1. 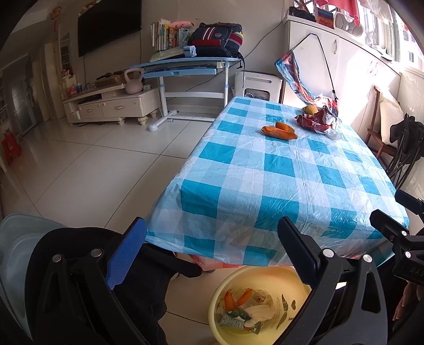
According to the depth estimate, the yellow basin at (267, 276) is 329 mm from the camera.
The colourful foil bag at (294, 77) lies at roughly 897 mm from the camera.
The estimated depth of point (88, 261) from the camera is 53 mm.
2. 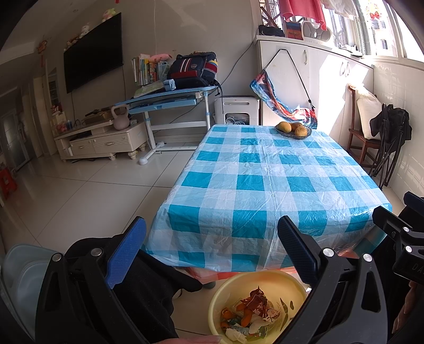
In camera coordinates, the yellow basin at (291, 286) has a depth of 284 mm.
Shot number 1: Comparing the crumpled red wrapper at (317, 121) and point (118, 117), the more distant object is point (118, 117).
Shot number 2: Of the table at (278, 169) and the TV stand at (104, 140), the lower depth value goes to the table.
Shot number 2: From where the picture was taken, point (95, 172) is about 1340 mm away.
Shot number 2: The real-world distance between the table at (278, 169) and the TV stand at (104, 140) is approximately 1673 mm.
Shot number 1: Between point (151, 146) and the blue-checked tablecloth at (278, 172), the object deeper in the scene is point (151, 146).
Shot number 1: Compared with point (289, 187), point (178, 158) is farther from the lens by 796 mm.
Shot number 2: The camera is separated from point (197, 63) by 930 mm.
